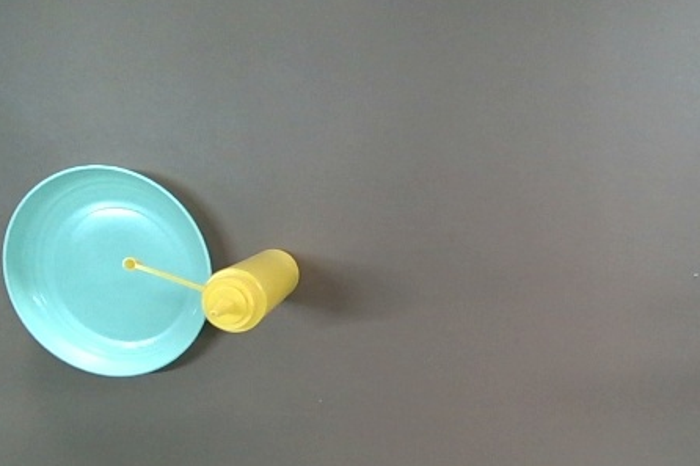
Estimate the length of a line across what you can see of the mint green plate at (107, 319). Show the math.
Real size ≈ 19.7 cm
Edge pixels: (90, 371), (121, 167)
Size in pixels = √((121 − 90)² + (371 − 167)²) = 206 px
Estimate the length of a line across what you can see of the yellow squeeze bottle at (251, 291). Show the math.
Real size ≈ 4.5 cm
Edge pixels: (239, 263), (263, 317)
Size in pixels = √((263 − 239)² + (317 − 263)²) = 59 px
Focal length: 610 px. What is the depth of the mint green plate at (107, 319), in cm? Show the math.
Distance = focal length × real size ÷ size in pixels = 610 × 19.7 ÷ 206 = 58.3 cm
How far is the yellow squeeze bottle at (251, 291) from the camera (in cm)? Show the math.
Distance = focal length × real size ÷ size in pixels = 610 × 4.5 ÷ 59 = 46.5 cm
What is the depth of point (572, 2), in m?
0.523
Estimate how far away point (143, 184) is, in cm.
54.6
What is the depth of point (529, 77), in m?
0.536
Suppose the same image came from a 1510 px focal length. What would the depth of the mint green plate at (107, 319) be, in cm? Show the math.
Distance = focal length × real size ÷ size in pixels = 1510 × 19.7 ÷ 206 = 144.4 cm
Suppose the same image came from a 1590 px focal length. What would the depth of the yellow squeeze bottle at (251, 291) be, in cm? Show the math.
Distance = focal length × real size ÷ size in pixels = 1590 × 4.5 ÷ 59 = 121.3 cm
